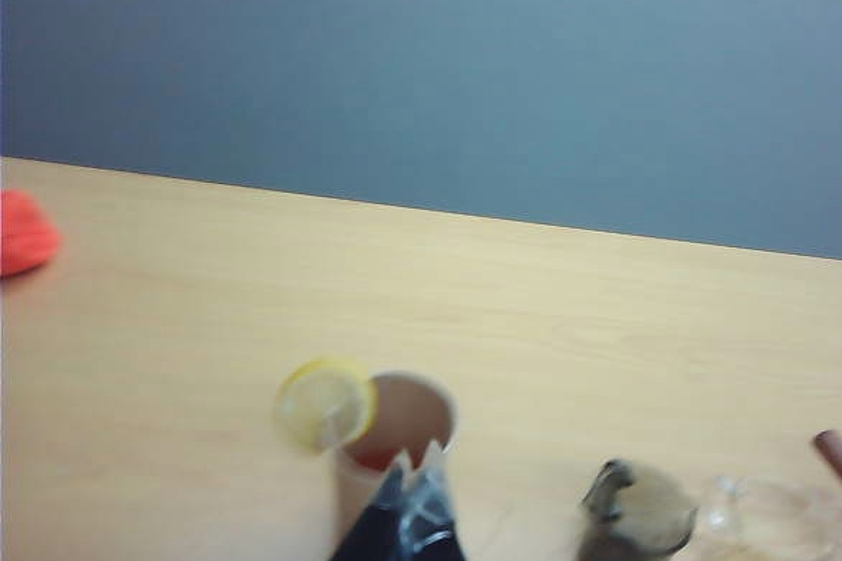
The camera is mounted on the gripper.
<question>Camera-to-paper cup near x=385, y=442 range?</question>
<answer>Roughly 15.9 inches</answer>
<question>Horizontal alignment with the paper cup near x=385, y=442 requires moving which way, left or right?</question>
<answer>Left</answer>
